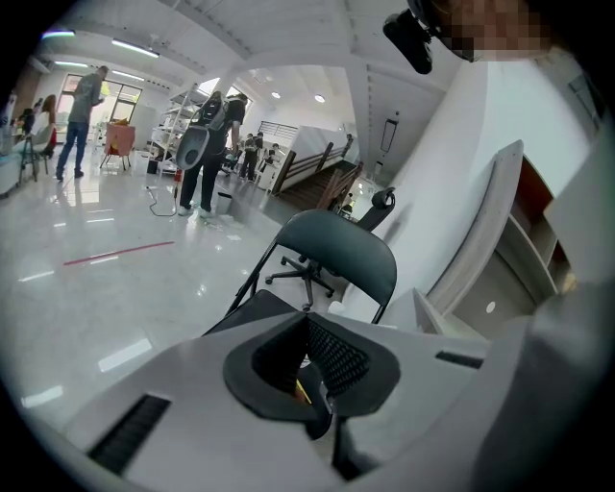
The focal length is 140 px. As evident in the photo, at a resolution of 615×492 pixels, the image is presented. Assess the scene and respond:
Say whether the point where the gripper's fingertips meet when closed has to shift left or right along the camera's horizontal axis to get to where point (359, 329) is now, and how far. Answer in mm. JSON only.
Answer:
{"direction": "right", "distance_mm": 23}

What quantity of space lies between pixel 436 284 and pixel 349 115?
17.024ft

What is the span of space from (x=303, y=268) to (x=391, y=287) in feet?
3.299

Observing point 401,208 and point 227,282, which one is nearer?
point 227,282

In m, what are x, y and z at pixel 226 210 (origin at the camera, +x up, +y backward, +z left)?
(0.498, -2.026, 1.228)

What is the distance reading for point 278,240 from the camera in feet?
1.603

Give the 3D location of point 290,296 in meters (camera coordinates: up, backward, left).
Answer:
(-0.448, -1.176, 0.136)

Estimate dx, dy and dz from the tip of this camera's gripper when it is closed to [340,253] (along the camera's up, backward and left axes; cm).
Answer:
(2.1, -36.7, -10.5)

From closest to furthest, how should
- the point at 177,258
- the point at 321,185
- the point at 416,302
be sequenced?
the point at 416,302, the point at 177,258, the point at 321,185

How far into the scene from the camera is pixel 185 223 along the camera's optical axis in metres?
1.368

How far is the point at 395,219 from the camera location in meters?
1.153

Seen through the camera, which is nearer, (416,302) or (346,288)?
(416,302)

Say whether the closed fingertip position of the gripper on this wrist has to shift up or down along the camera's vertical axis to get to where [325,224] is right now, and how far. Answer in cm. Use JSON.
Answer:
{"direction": "up", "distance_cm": 11.9}

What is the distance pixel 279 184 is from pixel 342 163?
3.173 m

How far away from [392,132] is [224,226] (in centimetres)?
342.0

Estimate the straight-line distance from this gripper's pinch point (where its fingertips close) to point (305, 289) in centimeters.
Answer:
128.3

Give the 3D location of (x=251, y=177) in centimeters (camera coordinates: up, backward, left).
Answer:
(199.1, -398.7, 166.5)

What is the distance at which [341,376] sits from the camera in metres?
0.061

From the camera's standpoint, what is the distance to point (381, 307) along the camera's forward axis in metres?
0.428

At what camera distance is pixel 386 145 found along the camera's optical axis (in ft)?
9.081

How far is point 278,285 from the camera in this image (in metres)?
1.220

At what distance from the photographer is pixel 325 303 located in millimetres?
1301

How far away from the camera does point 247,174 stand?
13.005 ft

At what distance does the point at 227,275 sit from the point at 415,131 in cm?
376.5

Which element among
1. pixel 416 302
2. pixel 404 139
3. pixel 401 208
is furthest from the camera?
pixel 404 139

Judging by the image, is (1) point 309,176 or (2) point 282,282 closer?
(2) point 282,282

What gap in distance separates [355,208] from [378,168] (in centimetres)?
163.5
